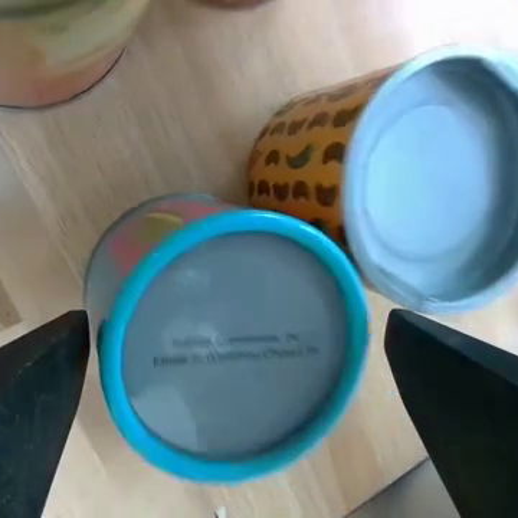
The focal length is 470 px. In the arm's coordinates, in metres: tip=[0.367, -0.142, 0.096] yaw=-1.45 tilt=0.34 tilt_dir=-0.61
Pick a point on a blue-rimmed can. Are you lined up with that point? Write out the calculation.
Blue-rimmed can: at (229, 338)
Spot straight below the gripper: (246, 340)
Offset right in the picture ≈ -0.005 m
Offset up in the picture ≈ 0.002 m
Picture right, in the arm's axes = (cos(yaw), sin(yaw)) = (cos(-1.45), sin(-1.45)) = (0.121, -0.993)
Picture up, in the arm's axes = (-sin(yaw), cos(yaw)) = (0.993, 0.121)
Move = offset right * picture right + offset up * picture up = -0.005 * (0.121, -0.993) + 0.002 * (0.993, 0.121) = (0.001, 0.005) m
Target = tip + move = (0.367, -0.142) + (0.001, 0.005) = (0.368, -0.137) m
Distance to move = sqrt(0.001^2 + 0.005^2) = 0.005 m
Lined up (within 0.02 m)? 0.005 < 0.02, so yes
